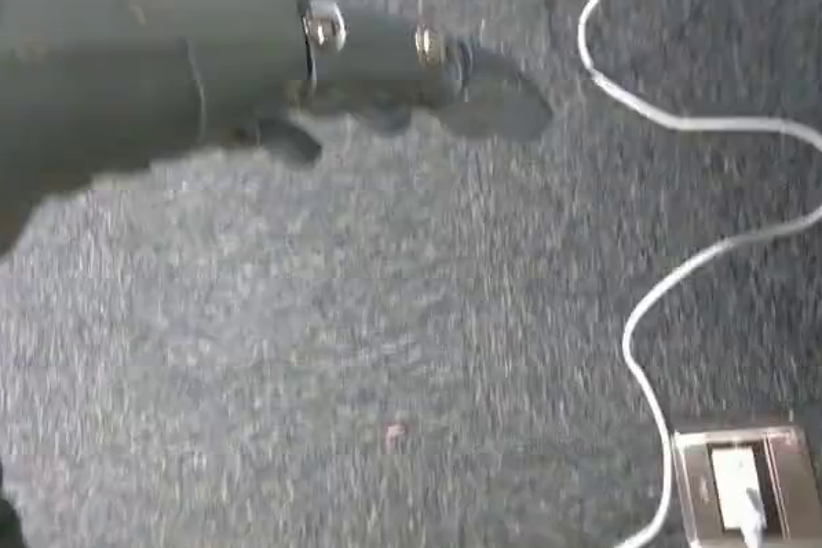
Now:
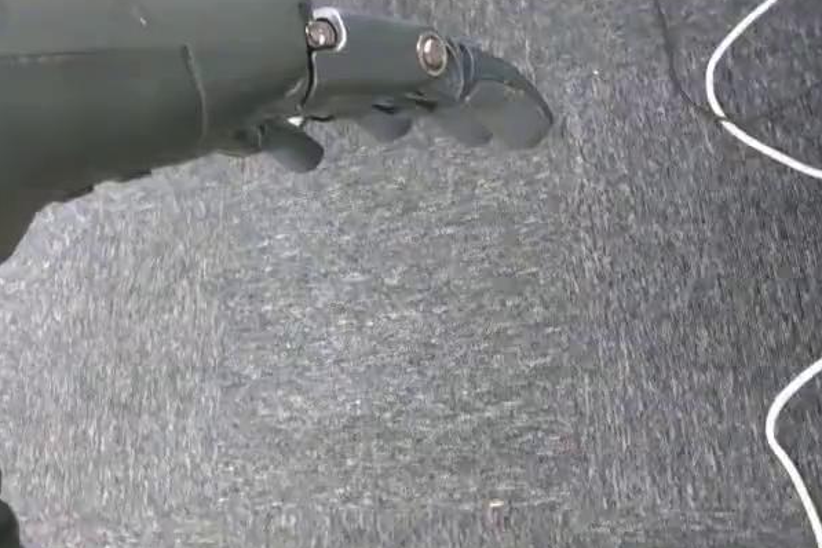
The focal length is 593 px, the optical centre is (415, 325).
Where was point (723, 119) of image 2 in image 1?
[593, 72]
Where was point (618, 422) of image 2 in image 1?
[501, 350]
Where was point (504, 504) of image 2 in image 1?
[401, 431]
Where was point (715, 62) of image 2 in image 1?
[586, 18]
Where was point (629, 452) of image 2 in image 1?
[511, 376]
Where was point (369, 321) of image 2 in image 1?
[274, 269]
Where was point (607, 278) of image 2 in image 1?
[492, 220]
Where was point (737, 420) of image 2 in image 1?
[601, 342]
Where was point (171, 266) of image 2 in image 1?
[73, 222]
